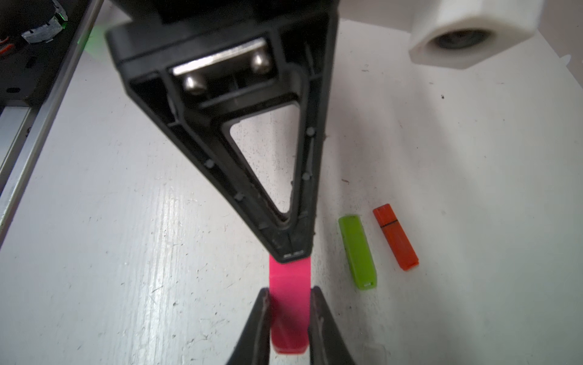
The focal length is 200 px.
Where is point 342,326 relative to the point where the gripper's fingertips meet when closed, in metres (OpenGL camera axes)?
(0.042, -0.058, -0.069)

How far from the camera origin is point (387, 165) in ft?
0.739

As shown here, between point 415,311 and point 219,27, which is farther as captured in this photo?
point 415,311

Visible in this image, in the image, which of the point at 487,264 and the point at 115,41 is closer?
the point at 115,41

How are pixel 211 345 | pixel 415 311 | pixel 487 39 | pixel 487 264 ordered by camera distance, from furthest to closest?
pixel 487 264 > pixel 415 311 > pixel 211 345 > pixel 487 39

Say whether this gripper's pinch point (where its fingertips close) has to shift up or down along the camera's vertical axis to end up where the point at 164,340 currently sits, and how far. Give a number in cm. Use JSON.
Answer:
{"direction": "down", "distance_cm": 5.7}

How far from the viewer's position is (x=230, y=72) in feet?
0.205

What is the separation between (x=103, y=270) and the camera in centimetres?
15.9

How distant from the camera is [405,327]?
169mm

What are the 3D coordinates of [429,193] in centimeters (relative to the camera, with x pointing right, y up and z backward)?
(15.0, -1.3, -21.9)

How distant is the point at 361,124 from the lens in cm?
24.2

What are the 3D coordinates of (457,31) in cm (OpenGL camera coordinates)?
(6.4, 5.3, -7.8)

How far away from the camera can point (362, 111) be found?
249 millimetres

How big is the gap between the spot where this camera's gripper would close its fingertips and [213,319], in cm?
9.7

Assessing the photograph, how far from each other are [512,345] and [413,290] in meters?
0.090

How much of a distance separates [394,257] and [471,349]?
0.281ft

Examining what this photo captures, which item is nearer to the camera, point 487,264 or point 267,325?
point 267,325

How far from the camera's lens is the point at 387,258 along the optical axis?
18.9cm

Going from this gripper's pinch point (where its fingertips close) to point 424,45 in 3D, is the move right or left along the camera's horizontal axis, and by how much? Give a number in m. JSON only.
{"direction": "right", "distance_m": 0.054}

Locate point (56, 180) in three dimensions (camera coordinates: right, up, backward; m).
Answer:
(-0.204, 0.000, -0.180)

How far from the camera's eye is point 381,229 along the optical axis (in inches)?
7.78

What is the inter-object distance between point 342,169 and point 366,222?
5.5cm

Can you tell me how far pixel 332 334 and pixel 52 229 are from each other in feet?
0.749

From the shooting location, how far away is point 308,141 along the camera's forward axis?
7.0 cm

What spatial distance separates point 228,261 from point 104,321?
0.092 metres

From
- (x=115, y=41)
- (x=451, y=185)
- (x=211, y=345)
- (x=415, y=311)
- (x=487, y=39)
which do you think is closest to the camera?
(x=115, y=41)

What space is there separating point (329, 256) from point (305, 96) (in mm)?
151
